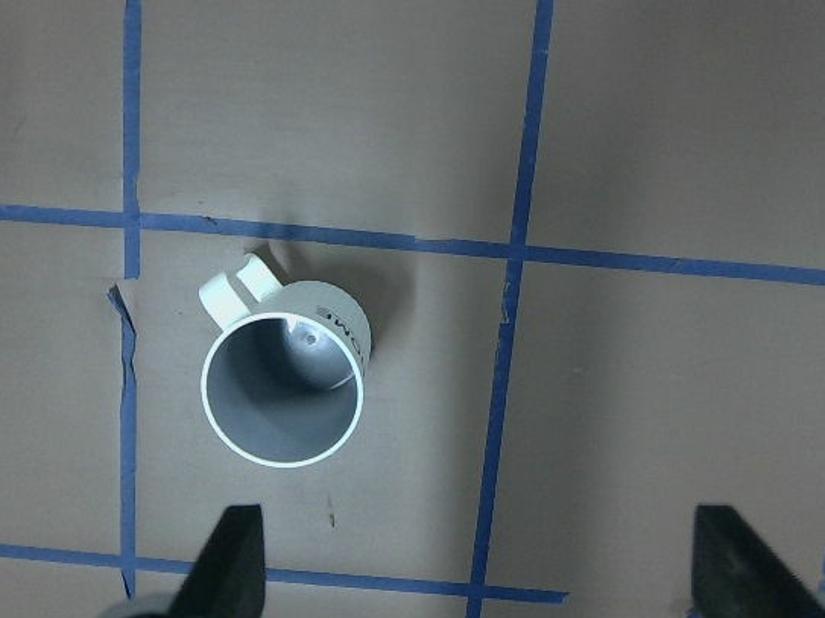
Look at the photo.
Prompt: How far does the hand need to go straight ahead to be even with the cup? No need to be exact.
Response: About 291 millimetres along the axis.

Prompt: Is the gripper more to the left than the cup is? Write 1 for yes and 0 for no.
Response: 0

